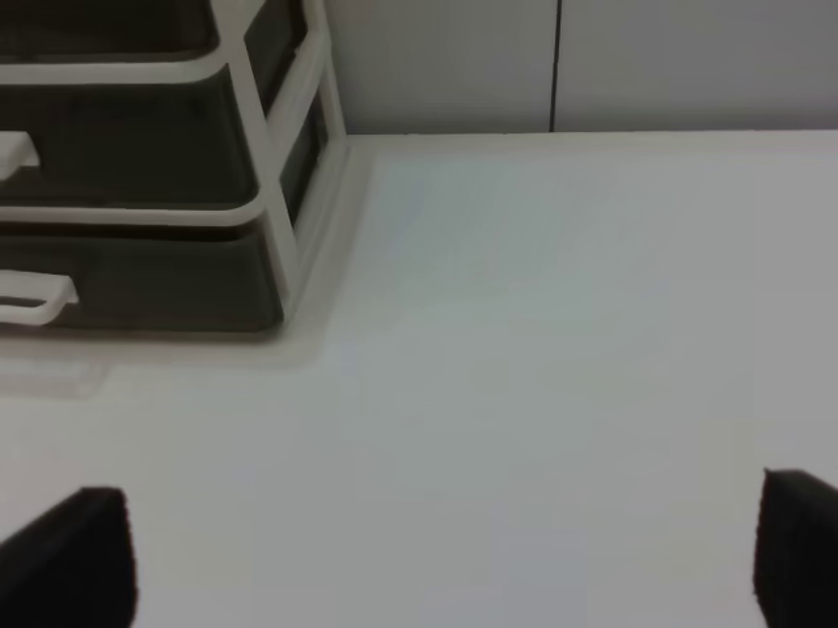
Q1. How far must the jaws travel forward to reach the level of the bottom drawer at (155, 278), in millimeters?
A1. 351 mm

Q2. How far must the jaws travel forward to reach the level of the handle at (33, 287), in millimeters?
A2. 342 mm

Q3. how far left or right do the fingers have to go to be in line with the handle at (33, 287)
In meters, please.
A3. 0.229 m left

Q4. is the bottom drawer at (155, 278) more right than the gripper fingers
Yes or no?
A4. No

